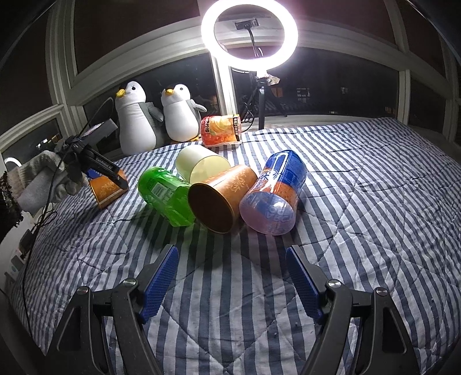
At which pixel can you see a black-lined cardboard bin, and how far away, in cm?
no black-lined cardboard bin in view

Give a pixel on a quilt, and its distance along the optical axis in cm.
(360, 202), 22.6 cm

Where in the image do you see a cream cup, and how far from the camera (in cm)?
(202, 166), 25.7 cm

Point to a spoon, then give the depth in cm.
can't see any spoon

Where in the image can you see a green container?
(166, 195)

